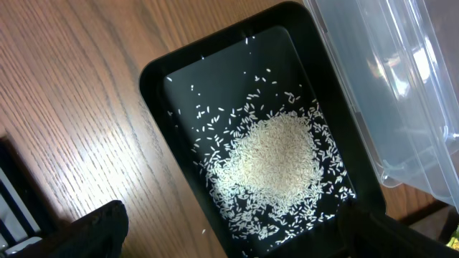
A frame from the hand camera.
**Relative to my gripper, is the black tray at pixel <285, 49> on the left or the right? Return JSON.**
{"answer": "right"}

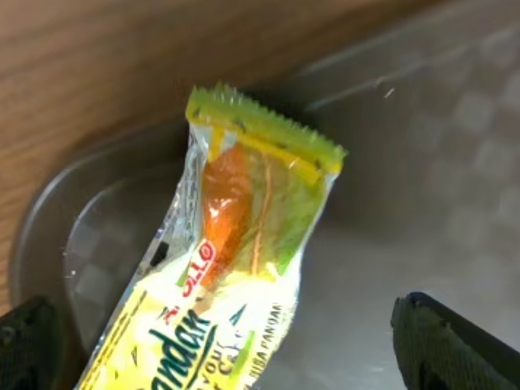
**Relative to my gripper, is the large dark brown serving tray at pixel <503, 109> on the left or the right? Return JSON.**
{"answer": "right"}

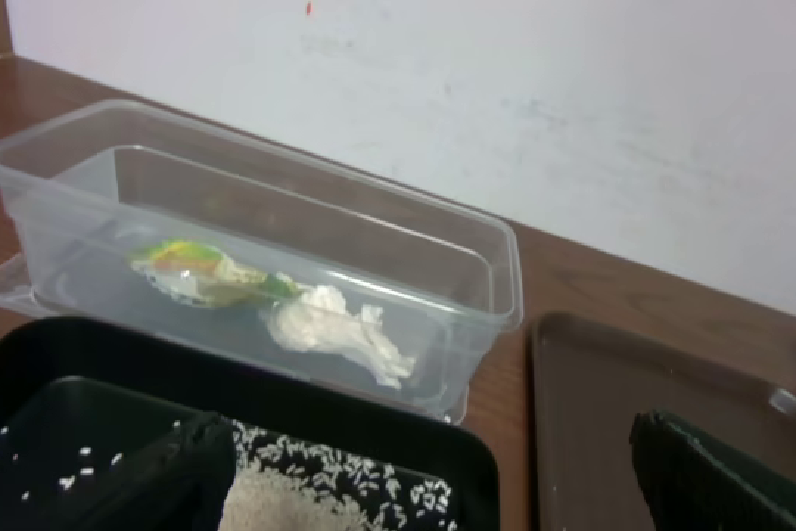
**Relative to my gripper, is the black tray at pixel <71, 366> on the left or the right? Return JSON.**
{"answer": "left"}

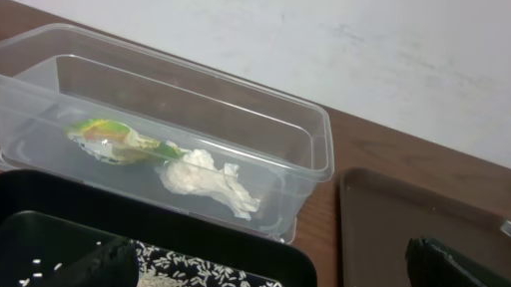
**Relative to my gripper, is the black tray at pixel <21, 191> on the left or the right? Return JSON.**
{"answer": "left"}

